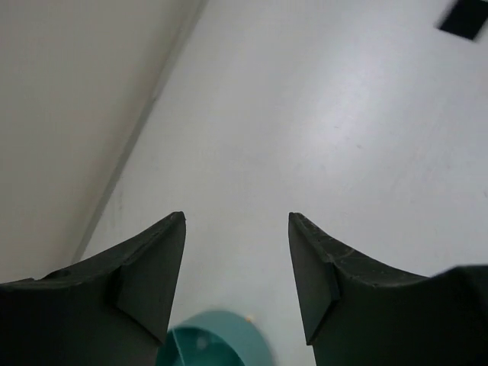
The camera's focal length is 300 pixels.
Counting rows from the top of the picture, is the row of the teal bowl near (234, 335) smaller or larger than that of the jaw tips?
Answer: larger
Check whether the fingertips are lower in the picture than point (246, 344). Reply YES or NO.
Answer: NO
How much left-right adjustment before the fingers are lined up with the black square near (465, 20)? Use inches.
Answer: 10.6 in right
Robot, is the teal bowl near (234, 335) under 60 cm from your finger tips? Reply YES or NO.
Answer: YES
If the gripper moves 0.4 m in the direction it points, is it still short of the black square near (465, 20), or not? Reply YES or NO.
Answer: NO
